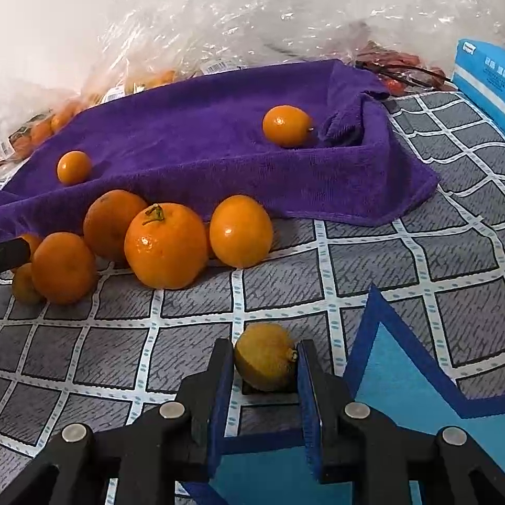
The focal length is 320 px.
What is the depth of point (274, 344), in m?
0.110
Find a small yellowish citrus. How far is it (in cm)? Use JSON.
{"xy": [265, 355], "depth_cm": 10.8}
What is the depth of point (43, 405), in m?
0.121
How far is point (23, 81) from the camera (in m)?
0.321
